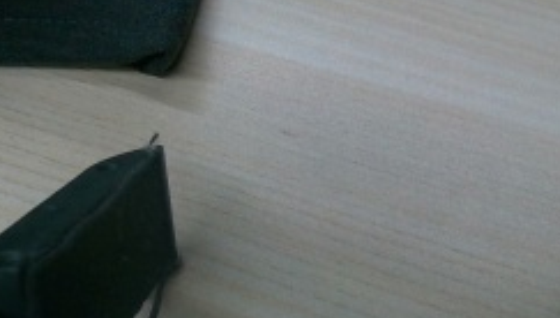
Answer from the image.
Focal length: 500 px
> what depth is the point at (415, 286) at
~0.110 m
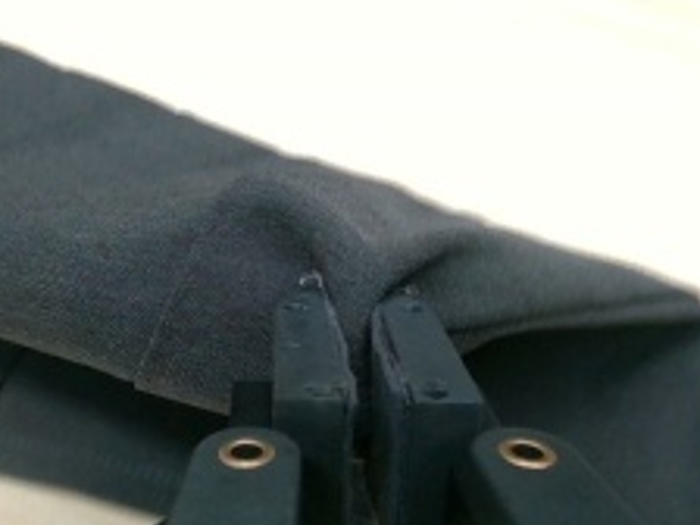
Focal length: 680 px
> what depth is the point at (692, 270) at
~0.252 m
